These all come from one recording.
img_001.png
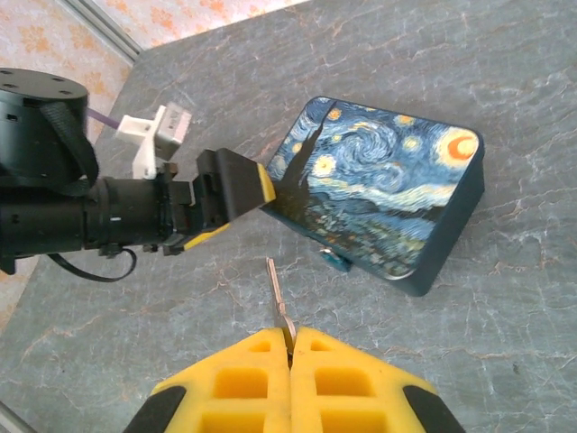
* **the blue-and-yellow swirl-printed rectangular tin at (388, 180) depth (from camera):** 28.3 centimetres
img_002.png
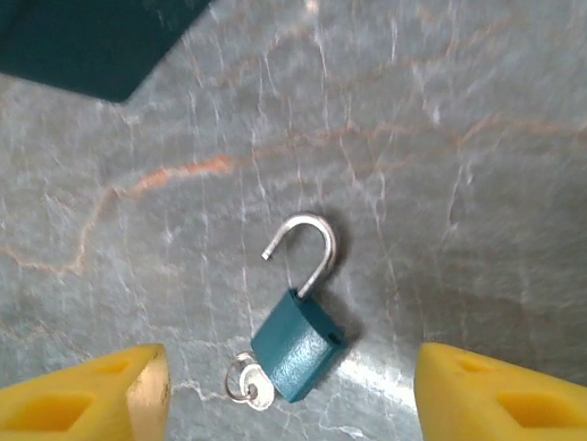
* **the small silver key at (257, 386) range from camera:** 15.2 centimetres
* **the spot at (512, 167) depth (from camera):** 11.1 centimetres
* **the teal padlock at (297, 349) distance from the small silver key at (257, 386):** 3.0 centimetres
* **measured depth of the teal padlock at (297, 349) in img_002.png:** 13.3 centimetres
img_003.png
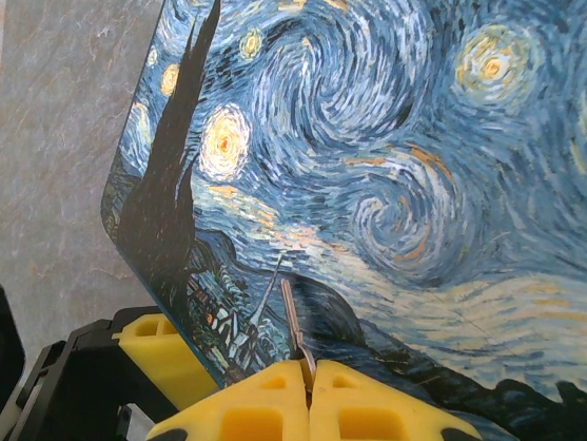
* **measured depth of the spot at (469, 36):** 7.7 centimetres
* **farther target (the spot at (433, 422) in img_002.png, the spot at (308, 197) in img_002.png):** The spot at (308, 197) in img_002.png
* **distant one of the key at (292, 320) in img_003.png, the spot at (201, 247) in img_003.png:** The spot at (201, 247) in img_003.png
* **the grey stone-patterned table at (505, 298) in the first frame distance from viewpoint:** 27.4 centimetres
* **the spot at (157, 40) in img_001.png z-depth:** 77.8 centimetres
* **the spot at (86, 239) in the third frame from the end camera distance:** 25.9 centimetres
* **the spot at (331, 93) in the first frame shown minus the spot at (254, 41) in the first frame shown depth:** -13.1 centimetres
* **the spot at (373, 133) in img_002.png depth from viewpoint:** 13.2 centimetres
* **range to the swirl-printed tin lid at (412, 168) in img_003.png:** 8.3 centimetres
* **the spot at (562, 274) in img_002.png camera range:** 10.5 centimetres
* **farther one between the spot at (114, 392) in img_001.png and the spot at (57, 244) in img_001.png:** The spot at (114, 392) in img_001.png
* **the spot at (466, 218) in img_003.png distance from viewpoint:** 7.5 centimetres
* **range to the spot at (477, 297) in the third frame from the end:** 28.3 centimetres
